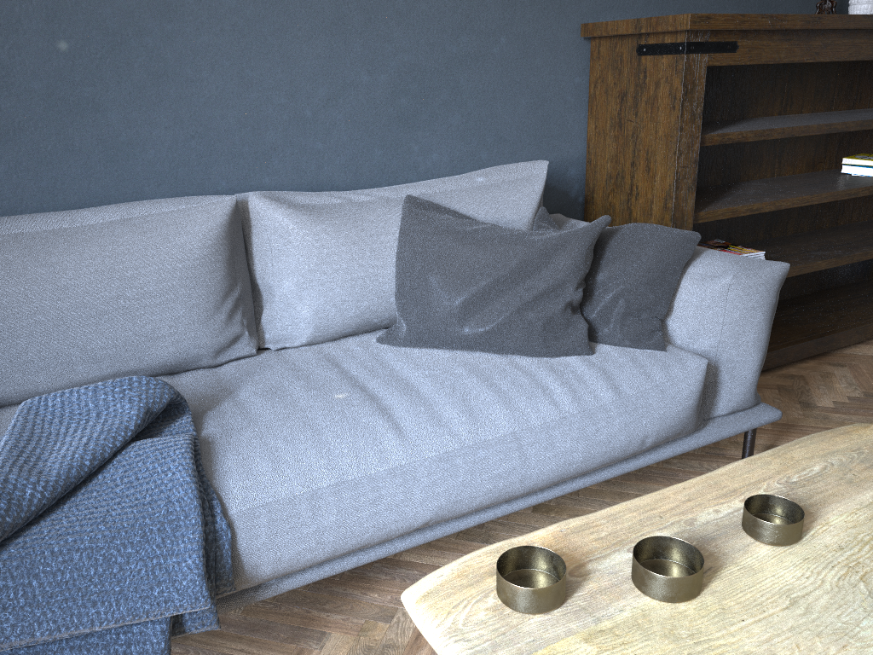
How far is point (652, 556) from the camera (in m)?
0.782
